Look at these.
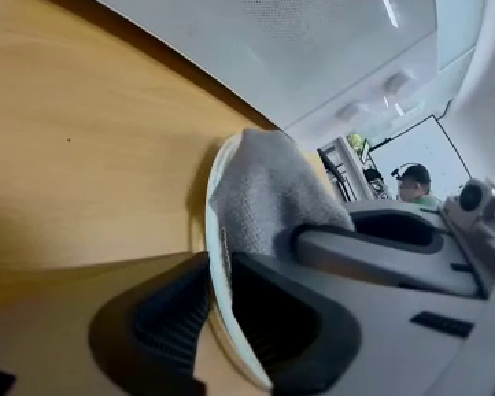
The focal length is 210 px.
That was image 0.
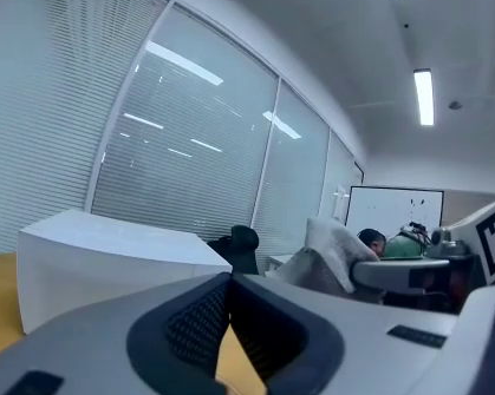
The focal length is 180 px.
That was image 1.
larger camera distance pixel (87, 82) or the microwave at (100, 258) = Pixel (87, 82).
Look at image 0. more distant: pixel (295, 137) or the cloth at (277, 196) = Pixel (295, 137).
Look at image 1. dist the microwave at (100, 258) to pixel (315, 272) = 0.342 m.
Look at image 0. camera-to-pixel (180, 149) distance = 0.138 m.
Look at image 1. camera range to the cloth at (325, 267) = 0.184 m.
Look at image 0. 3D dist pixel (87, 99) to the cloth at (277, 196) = 0.133 m.
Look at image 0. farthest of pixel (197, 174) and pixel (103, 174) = Pixel (197, 174).
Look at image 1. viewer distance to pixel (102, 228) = 0.364 m.
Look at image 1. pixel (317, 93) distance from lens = 1.971 m.
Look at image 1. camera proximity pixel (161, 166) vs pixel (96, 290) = Pixel (96, 290).
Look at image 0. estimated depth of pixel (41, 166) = 0.064 m.
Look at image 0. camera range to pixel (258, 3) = 0.116 m.
